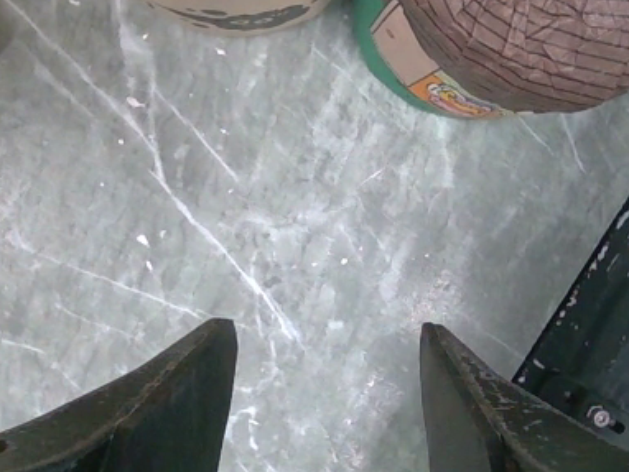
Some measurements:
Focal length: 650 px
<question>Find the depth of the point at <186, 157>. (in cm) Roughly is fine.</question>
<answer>It's roughly 33 cm from the lens.</answer>
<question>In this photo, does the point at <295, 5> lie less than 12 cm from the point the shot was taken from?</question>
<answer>No</answer>
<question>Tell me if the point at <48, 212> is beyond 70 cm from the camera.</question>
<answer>No</answer>
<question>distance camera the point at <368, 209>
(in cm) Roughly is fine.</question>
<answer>It's 34 cm away.</answer>
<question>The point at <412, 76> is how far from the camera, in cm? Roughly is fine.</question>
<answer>28 cm or so.</answer>
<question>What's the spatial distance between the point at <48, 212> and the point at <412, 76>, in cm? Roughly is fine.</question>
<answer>Just about 19 cm.</answer>
